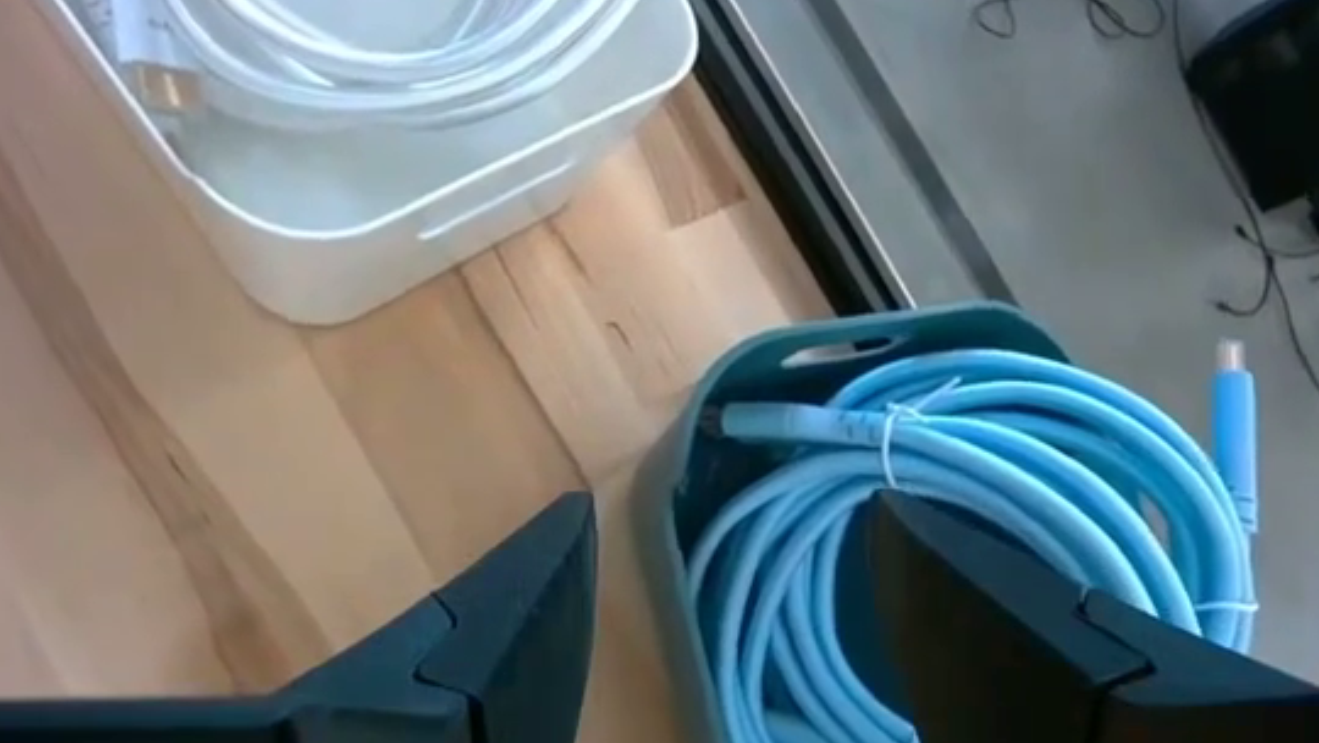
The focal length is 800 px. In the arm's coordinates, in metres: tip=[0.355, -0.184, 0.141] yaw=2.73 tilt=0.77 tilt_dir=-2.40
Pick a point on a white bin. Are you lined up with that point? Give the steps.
White bin: at (377, 179)
Going straight down, the gripper lands at: (529, 609)
Error right in the picture ≈ -0.060 m
Error up in the picture ≈ 0.131 m
Picture right, in the arm's axes = (cos(yaw), sin(yaw)) = (cos(2.73), sin(2.73)) = (-0.916, 0.400)
Picture up, in the arm's axes = (-sin(yaw), cos(yaw)) = (-0.400, -0.916)
Move = error right · picture right + error up · picture up = -0.060 · (-0.916, 0.400) + 0.131 · (-0.400, -0.916) = (0.003, -0.144) m
New position = tip + move = (0.355, -0.184) + (0.003, -0.144) = (0.358, -0.328) m
Distance to move = √(0.003² + (-0.144)²) = 0.144 m
Lined up (within 0.02 m)? 0.144 ≥ 0.02, so no
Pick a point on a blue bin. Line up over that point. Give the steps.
Blue bin: at (670, 502)
Going straight down, the gripper lands at: (529, 609)
Error right in the picture ≈ 0.027 m
Error up in the picture ≈ 0.026 m
Picture right, in the arm's axes = (cos(yaw), sin(yaw)) = (cos(2.73), sin(2.73)) = (-0.916, 0.400)
Picture up, in the arm's axes = (-sin(yaw), cos(yaw)) = (-0.400, -0.916)
Move = error right · picture right + error up · picture up = 0.027 · (-0.916, 0.400) + 0.026 · (-0.400, -0.916) = (-0.035, -0.013) m
New position = tip + move = (0.355, -0.184) + (-0.035, -0.013) = (0.320, -0.197) m
Distance to move = √((-0.035)² + (-0.013)²) = 0.037 m
Already lined up (within 0.02 m)? 0.037 ≥ 0.02, so no
